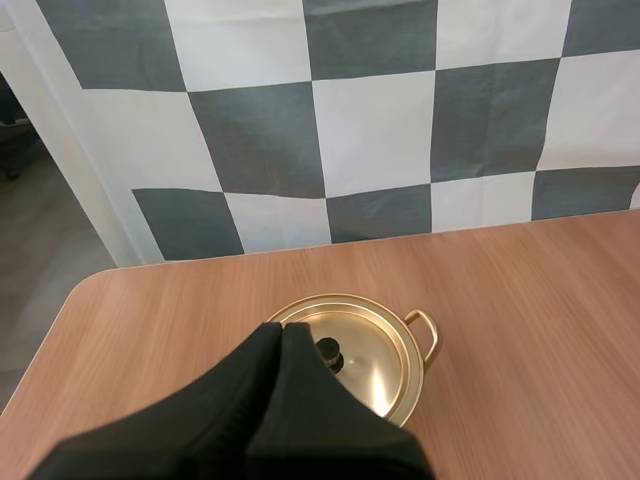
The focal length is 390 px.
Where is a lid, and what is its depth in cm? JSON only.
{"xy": [367, 345], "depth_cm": 38.3}
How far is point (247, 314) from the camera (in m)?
0.511
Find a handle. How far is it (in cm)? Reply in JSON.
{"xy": [430, 359], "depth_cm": 35.6}
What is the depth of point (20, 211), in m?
2.167
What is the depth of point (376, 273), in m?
0.546
